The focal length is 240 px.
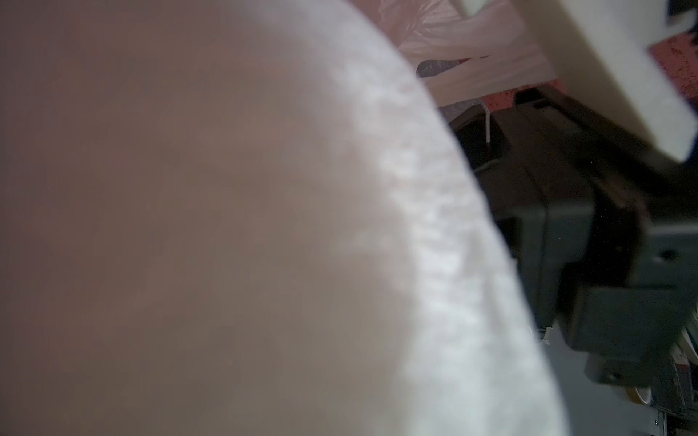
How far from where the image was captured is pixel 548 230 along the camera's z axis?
0.206 feet
